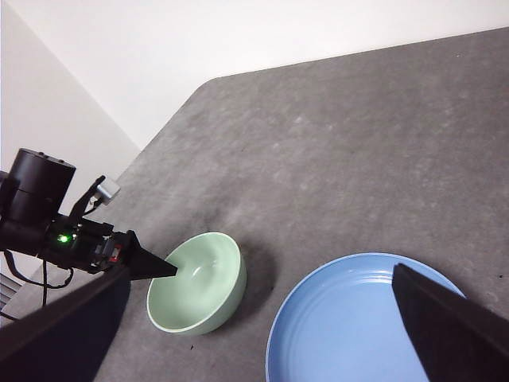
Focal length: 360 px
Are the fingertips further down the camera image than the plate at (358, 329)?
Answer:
No.
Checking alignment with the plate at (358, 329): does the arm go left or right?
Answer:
right
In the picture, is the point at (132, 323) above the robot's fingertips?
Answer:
No.
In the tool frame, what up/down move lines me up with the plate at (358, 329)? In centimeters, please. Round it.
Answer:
19 down
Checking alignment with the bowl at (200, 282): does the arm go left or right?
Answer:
left
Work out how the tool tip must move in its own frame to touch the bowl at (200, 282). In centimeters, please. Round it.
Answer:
9 left; 24 down; 33 forward
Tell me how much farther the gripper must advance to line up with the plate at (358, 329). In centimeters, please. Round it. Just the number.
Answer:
19
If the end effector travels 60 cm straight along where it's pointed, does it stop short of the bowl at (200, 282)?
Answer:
No.
